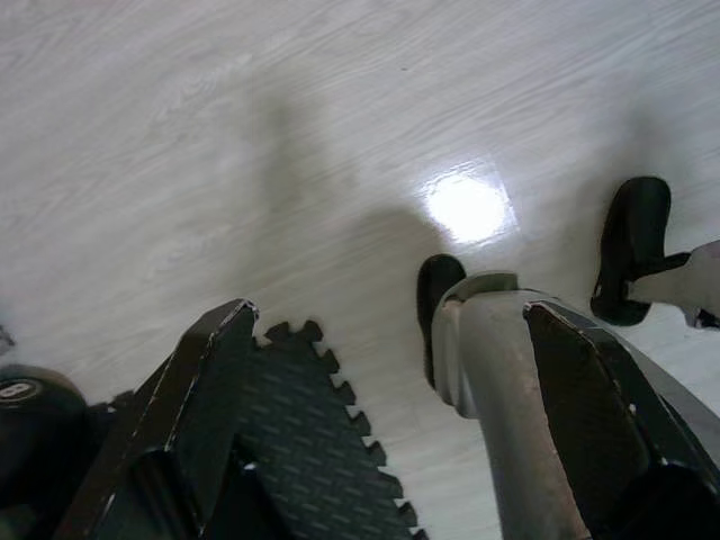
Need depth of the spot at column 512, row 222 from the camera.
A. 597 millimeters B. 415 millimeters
A. 597 millimeters
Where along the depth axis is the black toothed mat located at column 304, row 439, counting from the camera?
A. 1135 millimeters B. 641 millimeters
B. 641 millimeters
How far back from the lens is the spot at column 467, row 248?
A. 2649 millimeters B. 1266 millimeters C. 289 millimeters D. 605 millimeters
D. 605 millimeters
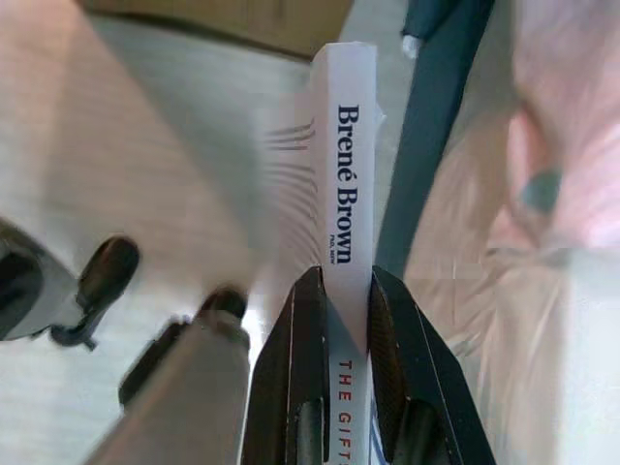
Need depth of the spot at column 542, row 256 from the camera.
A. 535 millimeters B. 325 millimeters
B. 325 millimeters
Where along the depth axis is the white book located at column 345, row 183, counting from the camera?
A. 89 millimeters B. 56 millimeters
A. 89 millimeters
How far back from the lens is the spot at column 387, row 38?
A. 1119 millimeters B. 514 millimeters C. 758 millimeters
C. 758 millimeters
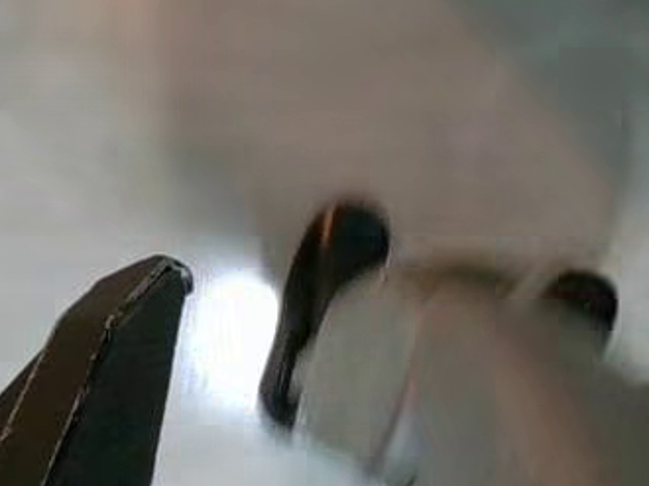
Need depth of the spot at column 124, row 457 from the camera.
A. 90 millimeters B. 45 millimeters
A. 90 millimeters
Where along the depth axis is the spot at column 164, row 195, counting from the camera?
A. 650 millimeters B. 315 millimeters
A. 650 millimeters
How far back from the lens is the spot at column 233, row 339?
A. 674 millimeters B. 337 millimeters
A. 674 millimeters
